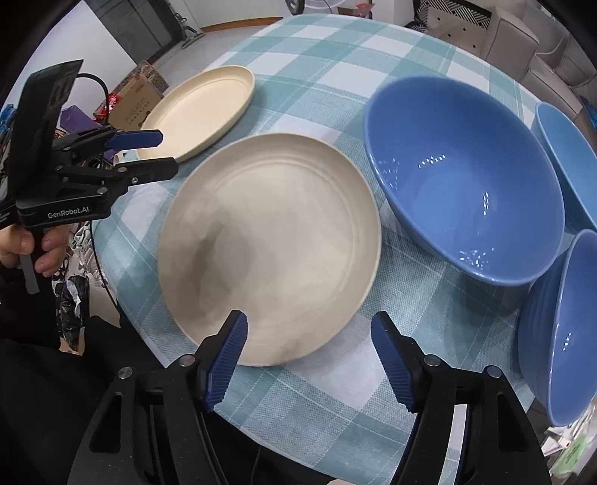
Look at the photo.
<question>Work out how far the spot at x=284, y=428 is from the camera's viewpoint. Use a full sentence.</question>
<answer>The depth of the spot at x=284, y=428 is 6.7 inches.</answer>
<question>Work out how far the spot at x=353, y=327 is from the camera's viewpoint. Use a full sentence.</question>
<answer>The depth of the spot at x=353, y=327 is 7.2 inches.</answer>
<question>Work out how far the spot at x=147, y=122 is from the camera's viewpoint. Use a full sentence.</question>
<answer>The depth of the spot at x=147, y=122 is 10.3 inches.</answer>
